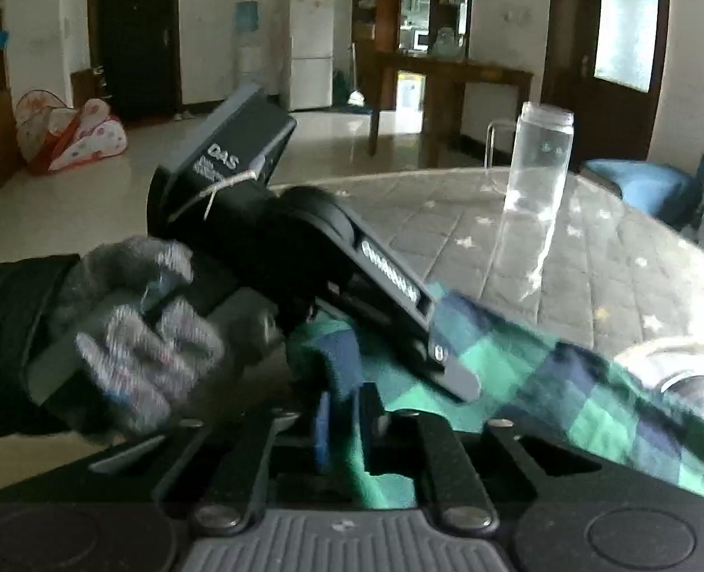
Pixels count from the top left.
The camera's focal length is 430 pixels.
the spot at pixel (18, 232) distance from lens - 1993 mm.
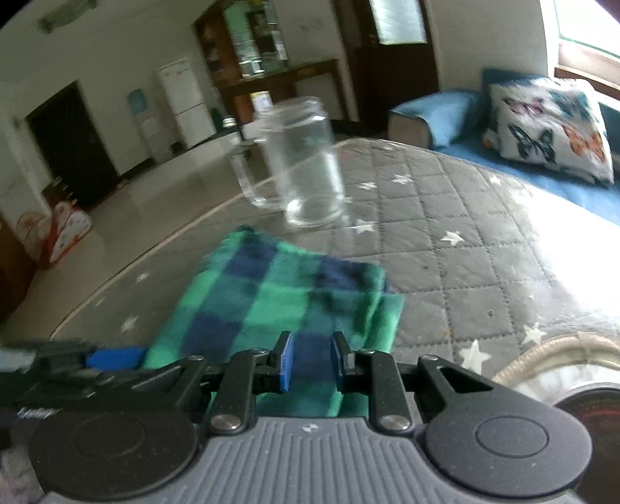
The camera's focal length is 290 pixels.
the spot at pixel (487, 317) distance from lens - 200 mm.
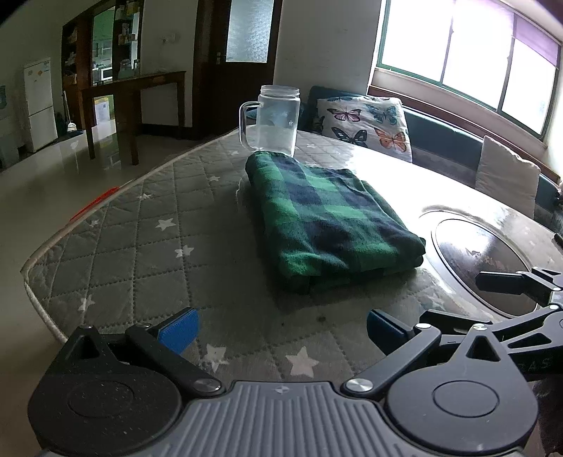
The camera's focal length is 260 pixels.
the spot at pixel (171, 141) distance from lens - 2413 mm.
